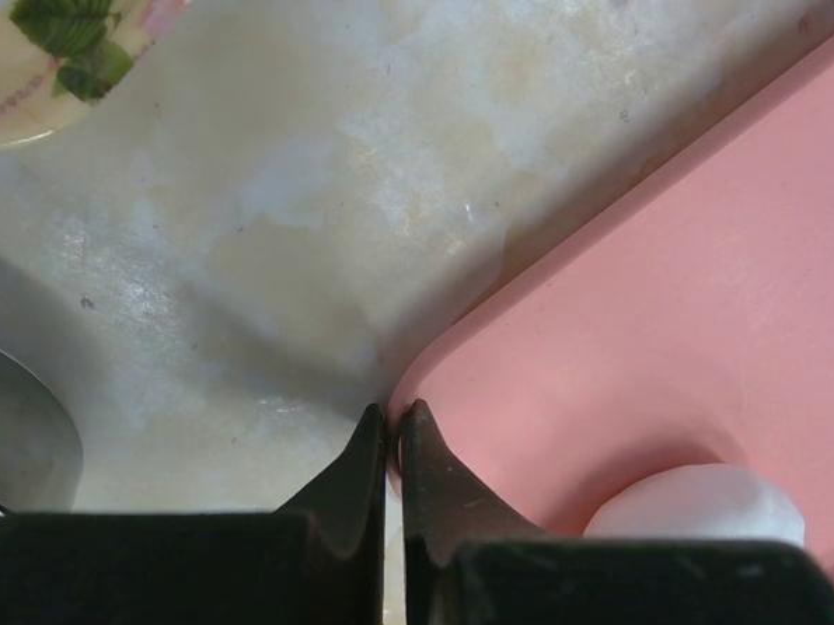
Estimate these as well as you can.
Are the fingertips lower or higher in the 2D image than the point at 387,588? higher
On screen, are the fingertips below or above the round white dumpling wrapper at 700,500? above
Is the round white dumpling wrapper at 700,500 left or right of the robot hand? right
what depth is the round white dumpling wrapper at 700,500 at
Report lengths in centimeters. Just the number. 16.3
